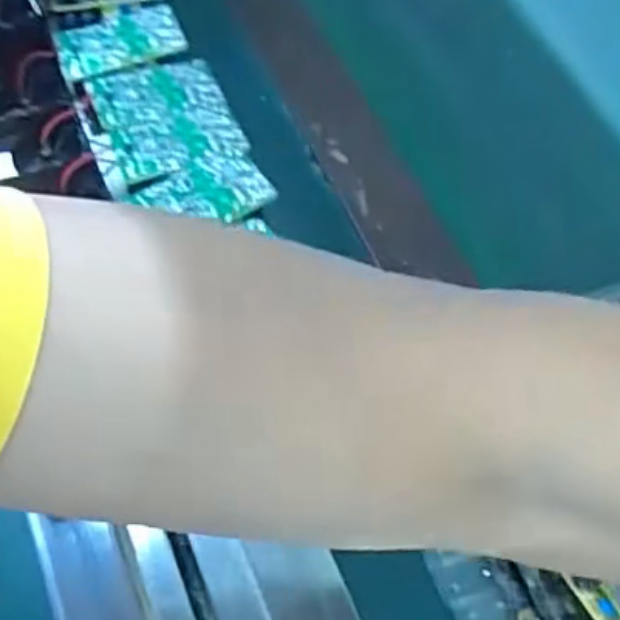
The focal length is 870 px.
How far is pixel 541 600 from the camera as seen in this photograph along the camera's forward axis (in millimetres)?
341

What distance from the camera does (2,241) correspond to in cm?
17.8

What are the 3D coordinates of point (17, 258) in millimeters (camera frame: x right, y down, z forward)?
(-59, -10, 176)

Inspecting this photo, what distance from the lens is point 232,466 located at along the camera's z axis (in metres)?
0.19

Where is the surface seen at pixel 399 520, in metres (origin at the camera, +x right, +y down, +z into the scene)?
(0.021, 0.050, 0.198)

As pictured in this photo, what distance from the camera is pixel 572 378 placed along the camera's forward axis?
20.1 cm

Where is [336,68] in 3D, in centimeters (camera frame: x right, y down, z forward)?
(1.9, -17.1, 65.6)

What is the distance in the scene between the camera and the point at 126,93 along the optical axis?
45.2 centimetres

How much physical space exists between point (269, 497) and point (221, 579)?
16.4 centimetres

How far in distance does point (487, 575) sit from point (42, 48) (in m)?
0.35

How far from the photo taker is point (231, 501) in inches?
7.53

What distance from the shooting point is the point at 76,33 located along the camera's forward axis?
1.550 ft

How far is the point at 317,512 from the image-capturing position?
0.640 ft

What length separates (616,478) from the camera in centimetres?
19.5
